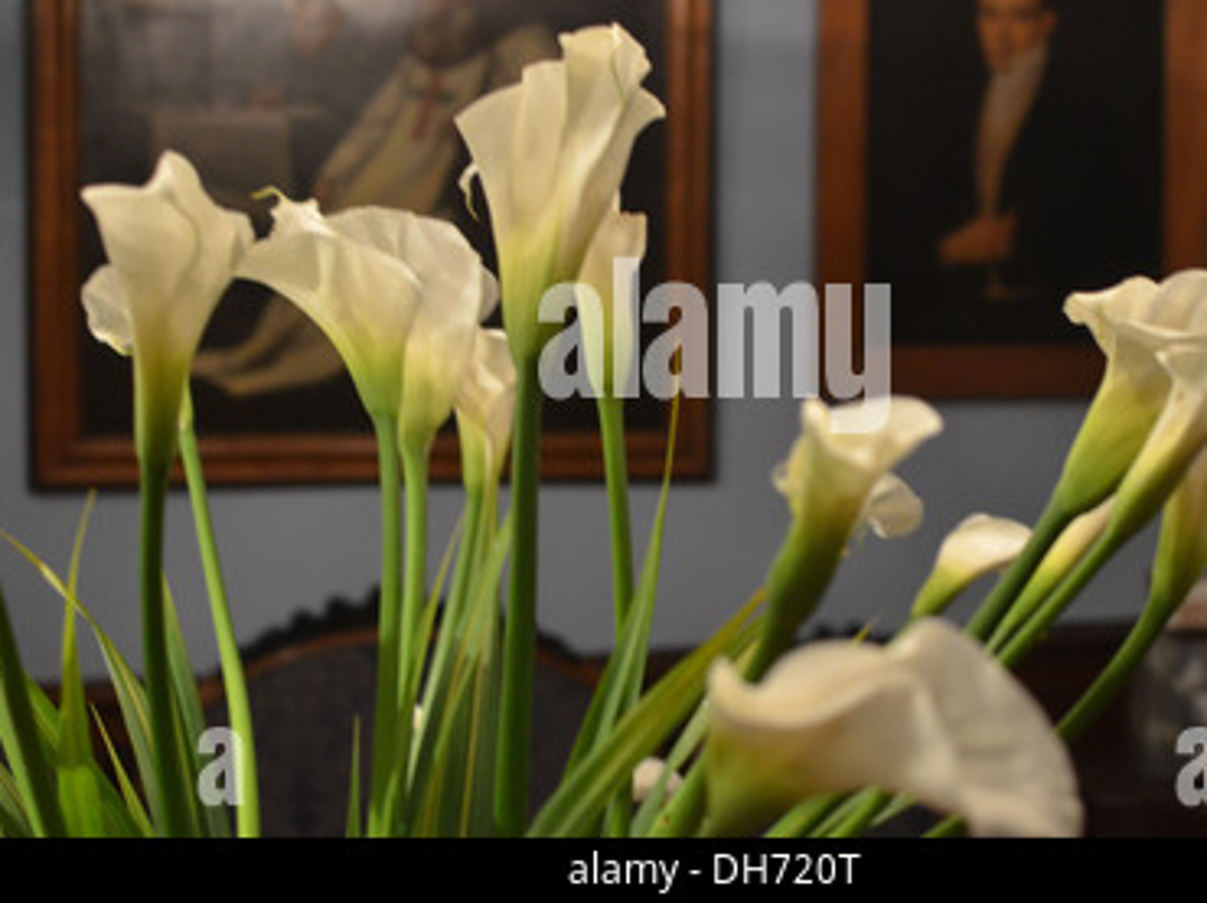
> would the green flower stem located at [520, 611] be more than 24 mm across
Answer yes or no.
No.
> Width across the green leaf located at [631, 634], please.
13 mm.
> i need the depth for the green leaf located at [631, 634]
1117 mm.
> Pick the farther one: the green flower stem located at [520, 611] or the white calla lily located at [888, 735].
The green flower stem.
